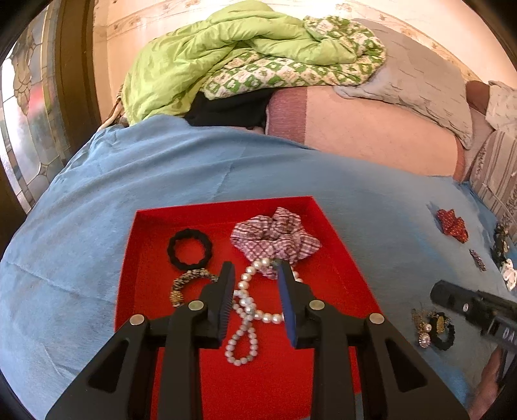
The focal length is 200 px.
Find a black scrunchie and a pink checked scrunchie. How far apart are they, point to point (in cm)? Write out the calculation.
Black scrunchie: pixel (185, 234), depth ≈ 22.9 cm
Pink checked scrunchie: pixel (280, 235), depth ≈ 22.1 cm
Difference in the image plane ≈ 11.3 cm
Depth difference = 22.9 - 22.1 = 0.8 cm
Total distance = sqrt(difference in the image plane^2 + depth difference^2) = sqrt(11.3^2 + 0.8^2) = 11.3 cm
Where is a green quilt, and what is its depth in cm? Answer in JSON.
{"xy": [248, 47], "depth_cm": 44.4}
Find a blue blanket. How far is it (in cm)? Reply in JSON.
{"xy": [379, 225], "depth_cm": 28.3}
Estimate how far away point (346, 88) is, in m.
0.43
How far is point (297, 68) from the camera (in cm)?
41.0
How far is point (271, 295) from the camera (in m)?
0.19
